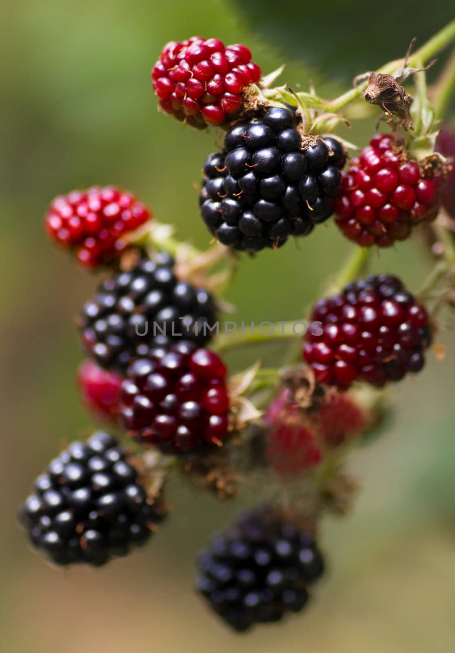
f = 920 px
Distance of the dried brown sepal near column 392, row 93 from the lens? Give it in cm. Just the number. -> 12.7
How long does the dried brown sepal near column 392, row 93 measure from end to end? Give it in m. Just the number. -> 0.013
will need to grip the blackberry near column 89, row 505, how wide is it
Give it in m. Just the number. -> 0.020
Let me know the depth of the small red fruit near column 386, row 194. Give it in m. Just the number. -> 0.132
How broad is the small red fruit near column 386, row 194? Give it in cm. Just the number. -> 1.4
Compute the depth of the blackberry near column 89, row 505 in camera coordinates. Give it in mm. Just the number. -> 155
